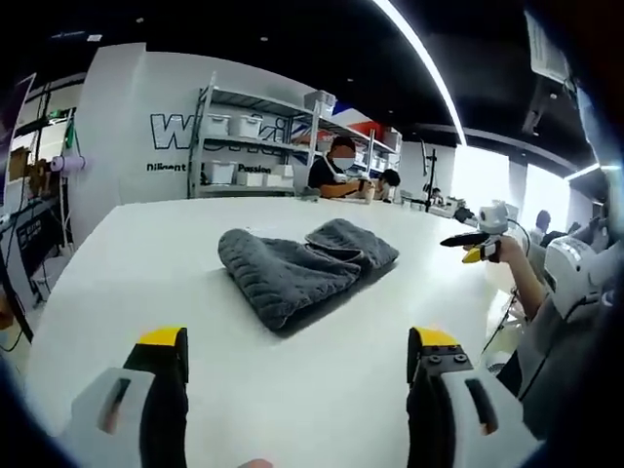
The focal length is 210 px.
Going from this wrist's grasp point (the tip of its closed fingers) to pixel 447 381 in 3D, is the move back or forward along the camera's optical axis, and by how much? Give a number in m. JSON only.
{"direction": "back", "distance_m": 0.073}

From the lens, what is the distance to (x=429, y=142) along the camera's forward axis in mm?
5050

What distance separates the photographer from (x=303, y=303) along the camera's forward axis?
0.22 metres

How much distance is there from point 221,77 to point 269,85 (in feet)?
2.62

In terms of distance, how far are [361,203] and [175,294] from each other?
1461mm

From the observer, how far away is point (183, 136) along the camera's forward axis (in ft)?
6.71

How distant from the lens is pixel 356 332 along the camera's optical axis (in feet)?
0.72

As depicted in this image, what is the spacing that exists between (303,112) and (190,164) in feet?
5.56

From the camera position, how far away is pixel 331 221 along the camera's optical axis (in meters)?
0.49

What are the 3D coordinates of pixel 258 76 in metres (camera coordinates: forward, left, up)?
(2.383, 0.712, 2.426)

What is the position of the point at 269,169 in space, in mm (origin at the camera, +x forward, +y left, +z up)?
(3062, 562, 1038)

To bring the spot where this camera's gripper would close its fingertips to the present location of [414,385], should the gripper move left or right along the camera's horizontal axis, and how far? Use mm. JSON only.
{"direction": "right", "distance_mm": 50}

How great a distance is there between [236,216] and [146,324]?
539 millimetres

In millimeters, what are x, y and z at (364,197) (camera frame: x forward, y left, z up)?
(1794, -530, 348)

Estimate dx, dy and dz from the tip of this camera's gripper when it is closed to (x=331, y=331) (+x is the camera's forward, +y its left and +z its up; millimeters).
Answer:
(97, -32, -61)

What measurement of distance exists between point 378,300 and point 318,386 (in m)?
0.18

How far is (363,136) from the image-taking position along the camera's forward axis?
3.41m

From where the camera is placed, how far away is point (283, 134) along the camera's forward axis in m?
3.01

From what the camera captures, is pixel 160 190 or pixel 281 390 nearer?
pixel 281 390

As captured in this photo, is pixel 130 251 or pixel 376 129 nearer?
pixel 130 251

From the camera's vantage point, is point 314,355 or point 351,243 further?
point 351,243

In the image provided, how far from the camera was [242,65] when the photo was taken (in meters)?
2.15

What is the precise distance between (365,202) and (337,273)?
56.32 inches

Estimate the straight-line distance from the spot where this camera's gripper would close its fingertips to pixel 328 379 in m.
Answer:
0.09

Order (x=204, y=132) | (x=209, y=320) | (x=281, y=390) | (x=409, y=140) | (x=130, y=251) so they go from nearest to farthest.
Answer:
(x=281, y=390) → (x=209, y=320) → (x=130, y=251) → (x=204, y=132) → (x=409, y=140)

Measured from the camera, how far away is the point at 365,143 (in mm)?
4011

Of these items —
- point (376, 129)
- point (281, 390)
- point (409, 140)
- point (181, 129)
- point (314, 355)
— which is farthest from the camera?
point (409, 140)
